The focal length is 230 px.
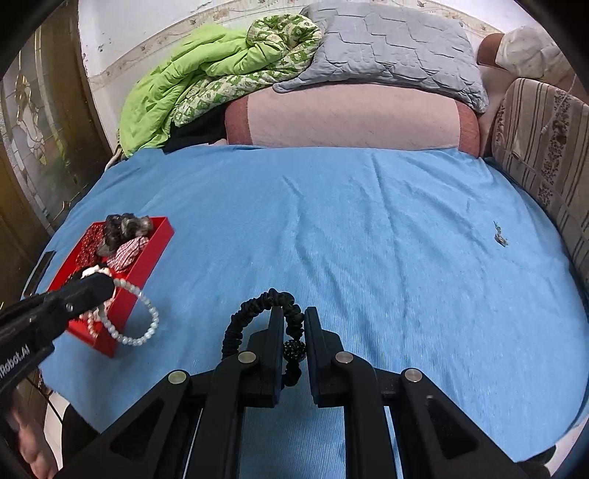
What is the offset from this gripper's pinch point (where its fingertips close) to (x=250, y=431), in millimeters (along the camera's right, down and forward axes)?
(-36, 118, 21)

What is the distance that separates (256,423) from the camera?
15.6cm

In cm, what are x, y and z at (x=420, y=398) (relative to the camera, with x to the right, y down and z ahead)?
(4.1, 4.6, 5.2)

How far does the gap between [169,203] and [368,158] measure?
1.487 ft

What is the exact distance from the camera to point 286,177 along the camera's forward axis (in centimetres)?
43.6

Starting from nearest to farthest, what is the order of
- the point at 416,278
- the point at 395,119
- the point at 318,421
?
the point at 318,421
the point at 416,278
the point at 395,119

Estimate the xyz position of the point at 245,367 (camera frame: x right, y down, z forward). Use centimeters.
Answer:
(-1.6, 4.0, 7.2)

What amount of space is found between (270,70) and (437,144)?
0.519 metres

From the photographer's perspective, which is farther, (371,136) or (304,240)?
(371,136)

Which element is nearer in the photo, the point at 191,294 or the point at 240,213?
the point at 191,294

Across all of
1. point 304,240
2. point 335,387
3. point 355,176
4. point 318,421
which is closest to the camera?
point 335,387

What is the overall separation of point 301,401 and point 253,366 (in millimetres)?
132

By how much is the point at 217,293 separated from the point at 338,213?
0.689 feet

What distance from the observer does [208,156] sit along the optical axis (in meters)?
0.573

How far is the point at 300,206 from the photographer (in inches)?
14.31

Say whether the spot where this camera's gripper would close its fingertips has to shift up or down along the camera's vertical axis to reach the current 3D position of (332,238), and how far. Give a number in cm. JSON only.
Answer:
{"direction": "up", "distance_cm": 5.7}

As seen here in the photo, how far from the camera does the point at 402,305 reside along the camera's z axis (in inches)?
8.72

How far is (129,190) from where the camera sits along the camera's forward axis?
0.503m

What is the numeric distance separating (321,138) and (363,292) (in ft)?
1.597

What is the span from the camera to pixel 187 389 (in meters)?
0.060

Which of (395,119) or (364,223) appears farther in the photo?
(395,119)

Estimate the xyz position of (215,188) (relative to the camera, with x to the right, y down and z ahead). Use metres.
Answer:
(-0.156, -0.136, 0.439)

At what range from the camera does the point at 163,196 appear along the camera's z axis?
0.445m

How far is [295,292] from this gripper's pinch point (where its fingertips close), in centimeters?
12.3

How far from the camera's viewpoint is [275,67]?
0.475 metres

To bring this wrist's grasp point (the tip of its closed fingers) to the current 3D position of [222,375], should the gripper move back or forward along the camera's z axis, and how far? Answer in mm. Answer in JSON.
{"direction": "back", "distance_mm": 63}

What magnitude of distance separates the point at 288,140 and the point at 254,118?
4.80 inches
